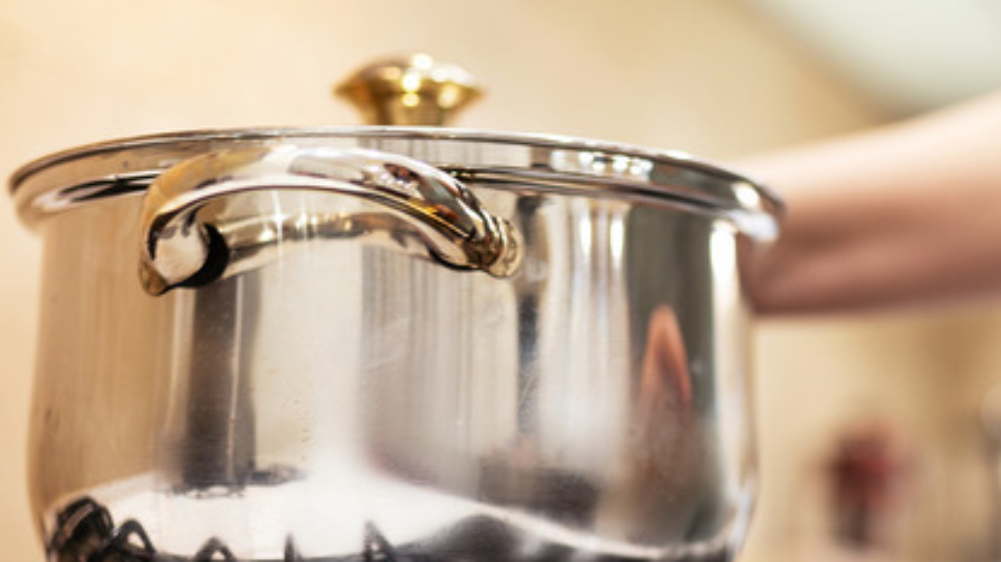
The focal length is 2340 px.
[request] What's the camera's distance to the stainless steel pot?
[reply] approx. 0.632 metres
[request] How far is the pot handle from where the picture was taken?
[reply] approx. 0.606 metres
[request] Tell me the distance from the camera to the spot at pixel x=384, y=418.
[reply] approx. 0.629 metres
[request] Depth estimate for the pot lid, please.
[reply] approx. 0.633 metres
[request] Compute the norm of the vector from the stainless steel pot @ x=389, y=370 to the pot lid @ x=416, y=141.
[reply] approx. 0.063 metres
